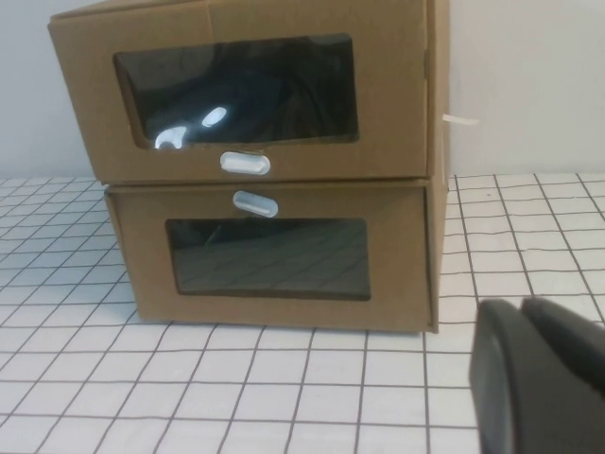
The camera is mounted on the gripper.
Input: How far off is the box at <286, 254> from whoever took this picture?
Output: The distance from the camera to the box at <286, 254> is 500 millimetres.
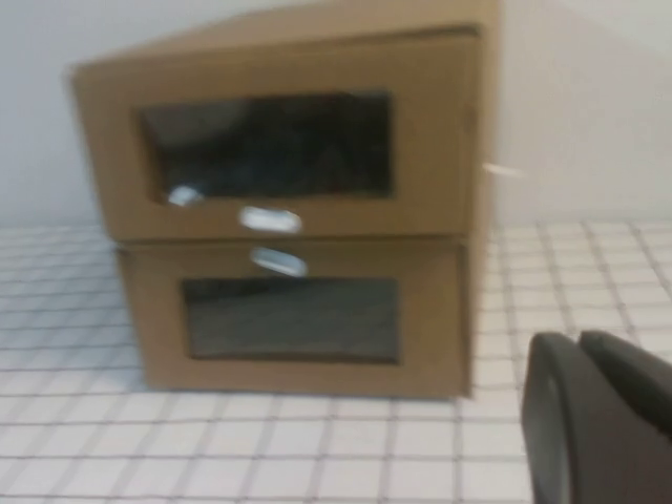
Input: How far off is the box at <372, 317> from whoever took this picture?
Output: The distance from the camera to the box at <372, 317> is 491 millimetres.
